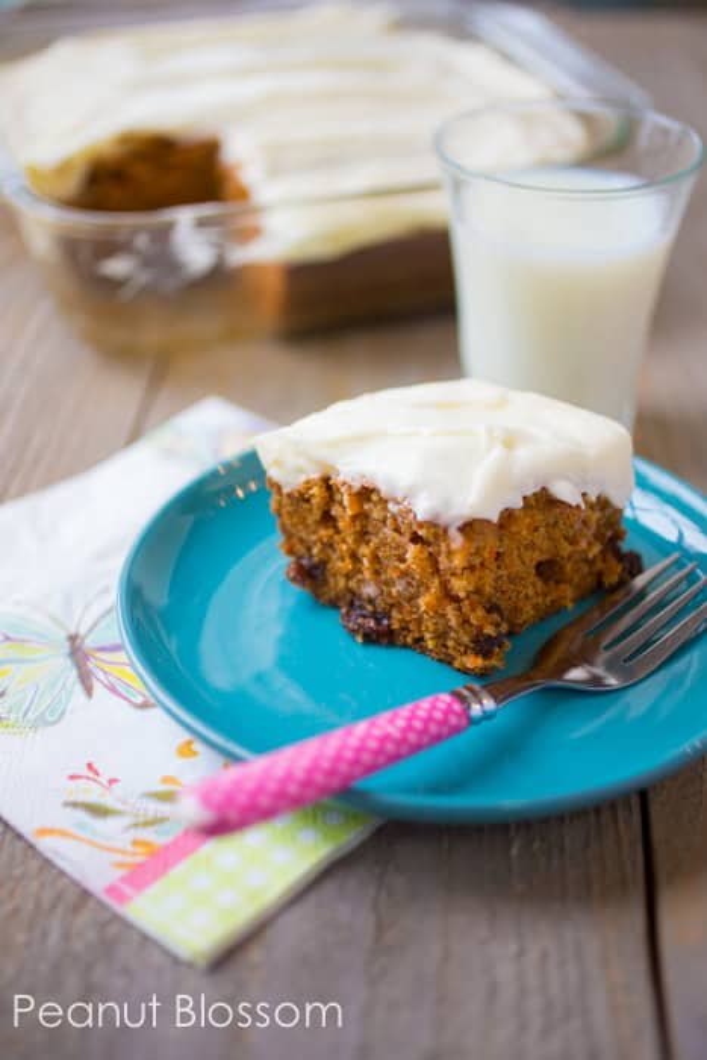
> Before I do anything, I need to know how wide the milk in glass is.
6.5 cm.
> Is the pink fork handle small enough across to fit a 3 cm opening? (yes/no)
Yes.
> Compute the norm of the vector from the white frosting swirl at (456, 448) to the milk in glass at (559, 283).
13.4 cm.
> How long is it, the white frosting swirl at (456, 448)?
9.6 cm.
